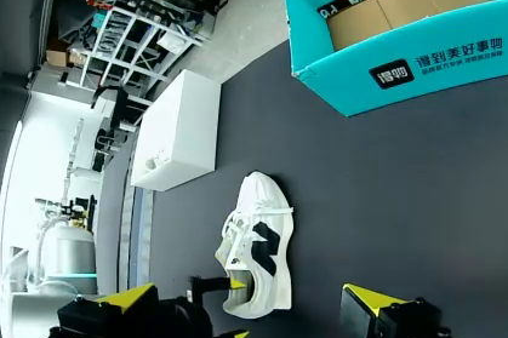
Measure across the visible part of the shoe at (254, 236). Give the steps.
Physical span ~ 27.8 cm
Edge pixels: (252, 318), (256, 172)
Span in the image = sqrt((256 - 252)**2 + (318 - 172)**2) = 146 px
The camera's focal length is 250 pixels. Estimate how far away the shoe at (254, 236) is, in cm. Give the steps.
Distance from the camera = focal length * physical span / span in the image = 250 * 27.8 / 146 = 47.6 cm
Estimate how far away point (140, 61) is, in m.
3.745
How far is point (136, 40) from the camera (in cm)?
356.1
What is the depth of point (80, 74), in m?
3.854
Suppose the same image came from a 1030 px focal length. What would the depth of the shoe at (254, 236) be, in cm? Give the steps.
Distance from the camera = focal length * physical span / span in the image = 1030 * 27.8 / 146 = 196.1 cm
